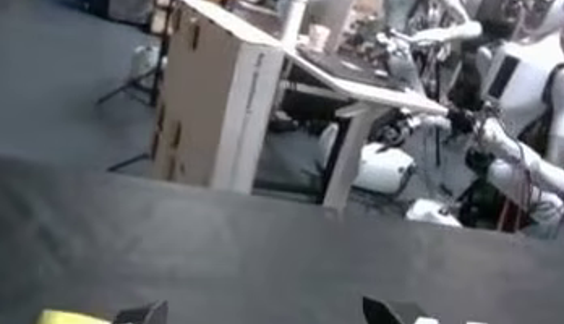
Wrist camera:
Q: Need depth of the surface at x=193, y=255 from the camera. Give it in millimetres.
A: 486 mm
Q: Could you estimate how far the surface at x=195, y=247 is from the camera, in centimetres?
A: 49.9 cm
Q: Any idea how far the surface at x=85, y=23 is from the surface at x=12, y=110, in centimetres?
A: 286.3 cm
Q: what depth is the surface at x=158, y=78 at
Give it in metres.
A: 3.662 m
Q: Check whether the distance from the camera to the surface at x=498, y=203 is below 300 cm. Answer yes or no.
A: yes
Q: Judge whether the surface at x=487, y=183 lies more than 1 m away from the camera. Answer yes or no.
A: yes
